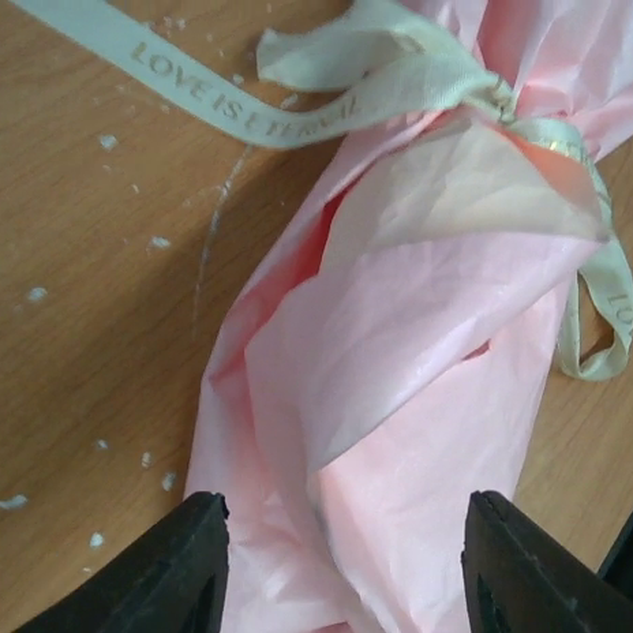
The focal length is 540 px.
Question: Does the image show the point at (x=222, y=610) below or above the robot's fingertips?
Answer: Below

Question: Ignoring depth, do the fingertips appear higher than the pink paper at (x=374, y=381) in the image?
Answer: No

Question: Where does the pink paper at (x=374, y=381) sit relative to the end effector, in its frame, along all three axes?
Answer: Right: 7 millimeters, up: 4 millimeters and forward: 44 millimeters

